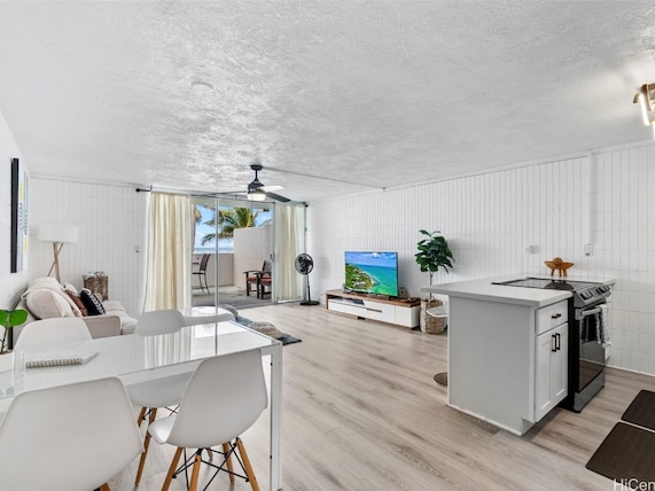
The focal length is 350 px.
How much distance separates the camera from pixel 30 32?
5.68 ft

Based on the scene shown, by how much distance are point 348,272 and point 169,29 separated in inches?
201

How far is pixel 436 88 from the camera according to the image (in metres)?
2.26

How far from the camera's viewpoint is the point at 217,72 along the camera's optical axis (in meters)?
2.08

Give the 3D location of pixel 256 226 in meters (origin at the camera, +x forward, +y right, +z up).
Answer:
(8.12, -1.60, 0.43)

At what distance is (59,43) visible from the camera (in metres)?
1.81

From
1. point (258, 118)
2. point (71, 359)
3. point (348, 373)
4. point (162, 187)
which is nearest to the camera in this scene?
point (71, 359)

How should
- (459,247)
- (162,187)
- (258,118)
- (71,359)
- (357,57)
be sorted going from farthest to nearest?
(162,187)
(459,247)
(258,118)
(357,57)
(71,359)

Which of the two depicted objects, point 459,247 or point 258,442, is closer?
point 258,442

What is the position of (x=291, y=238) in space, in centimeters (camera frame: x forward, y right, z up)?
(775, -76, 16)

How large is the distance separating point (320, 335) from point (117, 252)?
3.52 metres

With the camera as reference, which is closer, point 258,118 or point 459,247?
point 258,118

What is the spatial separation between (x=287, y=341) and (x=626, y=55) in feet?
13.7

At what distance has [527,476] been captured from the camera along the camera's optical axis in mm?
1917

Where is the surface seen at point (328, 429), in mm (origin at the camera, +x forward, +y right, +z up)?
(2451, 11, -1270)

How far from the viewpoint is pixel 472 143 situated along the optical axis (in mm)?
3451

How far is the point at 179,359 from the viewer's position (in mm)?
1633

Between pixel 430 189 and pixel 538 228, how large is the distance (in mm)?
1651

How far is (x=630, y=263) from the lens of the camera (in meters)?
3.46

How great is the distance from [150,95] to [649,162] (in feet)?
14.5

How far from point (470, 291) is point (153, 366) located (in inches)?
83.0

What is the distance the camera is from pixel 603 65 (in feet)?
6.39

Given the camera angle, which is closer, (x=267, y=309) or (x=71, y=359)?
(x=71, y=359)
